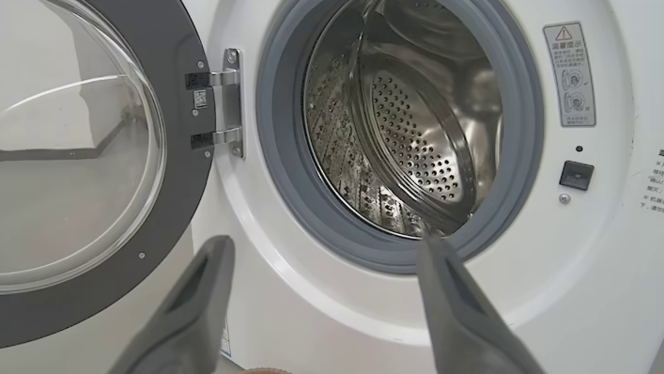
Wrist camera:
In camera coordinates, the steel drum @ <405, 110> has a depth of 83.7 centimetres.
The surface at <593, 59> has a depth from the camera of 35.0 centimetres.
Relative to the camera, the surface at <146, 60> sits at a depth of 47.9 centimetres.
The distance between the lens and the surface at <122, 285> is 52.2 centimetres.
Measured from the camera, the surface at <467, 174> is 78.2 centimetres away.
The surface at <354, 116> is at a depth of 85.5 centimetres.
